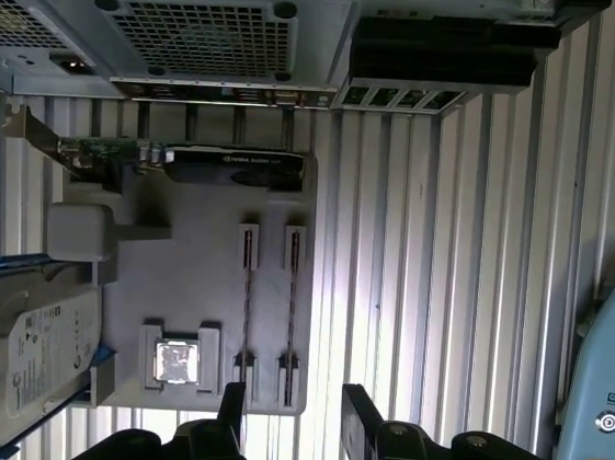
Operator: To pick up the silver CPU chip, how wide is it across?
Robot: 36 millimeters
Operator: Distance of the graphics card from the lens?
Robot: 274 millimeters
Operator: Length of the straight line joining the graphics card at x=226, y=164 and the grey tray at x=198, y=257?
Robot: 100 millimeters
